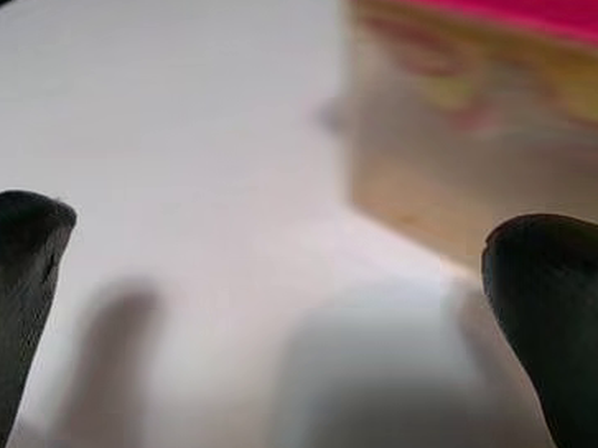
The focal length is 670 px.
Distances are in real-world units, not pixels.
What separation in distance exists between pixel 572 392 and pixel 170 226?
10.9 centimetres

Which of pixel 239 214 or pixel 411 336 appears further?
pixel 239 214

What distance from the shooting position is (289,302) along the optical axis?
15.1 centimetres

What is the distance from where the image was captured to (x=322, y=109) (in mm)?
207

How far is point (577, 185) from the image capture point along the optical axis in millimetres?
126

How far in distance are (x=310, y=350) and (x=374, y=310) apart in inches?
0.68

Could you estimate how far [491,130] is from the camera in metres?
0.131

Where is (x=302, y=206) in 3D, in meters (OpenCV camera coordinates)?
(0.000, -0.005, 0.175)

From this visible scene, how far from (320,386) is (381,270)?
0.112ft

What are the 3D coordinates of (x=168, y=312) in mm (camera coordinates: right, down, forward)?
(-30, 20, 150)

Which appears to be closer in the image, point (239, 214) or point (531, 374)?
point (531, 374)

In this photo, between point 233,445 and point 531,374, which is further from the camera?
point 233,445

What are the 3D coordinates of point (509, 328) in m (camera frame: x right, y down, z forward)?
(0.030, 0.015, 0.102)

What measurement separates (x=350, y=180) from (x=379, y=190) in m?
0.013

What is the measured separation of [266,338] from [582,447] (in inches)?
2.84

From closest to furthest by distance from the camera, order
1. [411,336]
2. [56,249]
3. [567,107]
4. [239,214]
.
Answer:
[56,249] → [567,107] → [411,336] → [239,214]

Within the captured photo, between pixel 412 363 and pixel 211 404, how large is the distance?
41 millimetres

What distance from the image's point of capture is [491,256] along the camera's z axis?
0.352ft

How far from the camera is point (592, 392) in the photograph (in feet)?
0.267

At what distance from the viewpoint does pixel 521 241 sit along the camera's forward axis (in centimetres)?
9.8

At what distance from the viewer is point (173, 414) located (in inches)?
5.21

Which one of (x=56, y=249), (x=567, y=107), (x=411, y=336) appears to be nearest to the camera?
(x=56, y=249)

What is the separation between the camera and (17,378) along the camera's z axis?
0.276ft
